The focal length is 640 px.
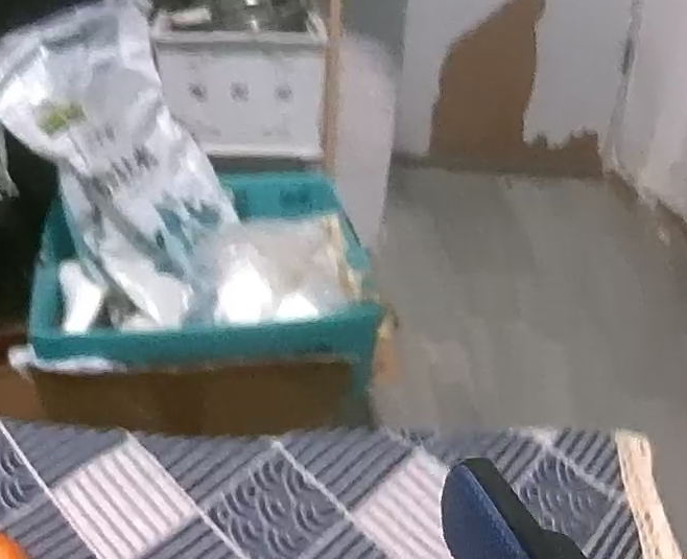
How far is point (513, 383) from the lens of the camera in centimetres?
111.3

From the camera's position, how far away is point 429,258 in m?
1.416

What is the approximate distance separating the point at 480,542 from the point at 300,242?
55.1cm

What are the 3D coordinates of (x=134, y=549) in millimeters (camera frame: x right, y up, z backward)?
(-132, -179, -383)

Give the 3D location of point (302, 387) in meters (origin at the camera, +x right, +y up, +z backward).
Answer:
(-0.042, -0.111, -0.664)

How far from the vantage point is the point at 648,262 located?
1509 millimetres

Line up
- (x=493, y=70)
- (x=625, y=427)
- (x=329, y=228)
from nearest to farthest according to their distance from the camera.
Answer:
1. (x=329, y=228)
2. (x=625, y=427)
3. (x=493, y=70)

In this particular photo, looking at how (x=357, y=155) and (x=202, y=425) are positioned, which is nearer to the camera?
(x=202, y=425)

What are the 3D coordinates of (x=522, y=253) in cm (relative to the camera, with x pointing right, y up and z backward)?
(42.2, 6.1, -147.2)

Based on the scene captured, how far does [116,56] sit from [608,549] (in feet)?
2.132

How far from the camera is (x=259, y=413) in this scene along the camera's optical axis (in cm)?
67.5

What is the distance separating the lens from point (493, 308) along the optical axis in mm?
1286

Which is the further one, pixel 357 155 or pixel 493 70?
pixel 493 70

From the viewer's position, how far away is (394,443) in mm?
461

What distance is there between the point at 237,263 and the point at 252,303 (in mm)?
44

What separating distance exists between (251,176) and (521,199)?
106.7 cm

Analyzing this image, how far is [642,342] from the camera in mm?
1252

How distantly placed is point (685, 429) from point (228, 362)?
89.6cm

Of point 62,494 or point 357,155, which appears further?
point 357,155

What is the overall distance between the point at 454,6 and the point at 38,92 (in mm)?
1277

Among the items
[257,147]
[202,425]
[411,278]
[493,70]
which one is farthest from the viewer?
[493,70]

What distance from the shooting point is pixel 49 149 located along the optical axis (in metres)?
0.553

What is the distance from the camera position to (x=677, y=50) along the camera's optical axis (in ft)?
4.974
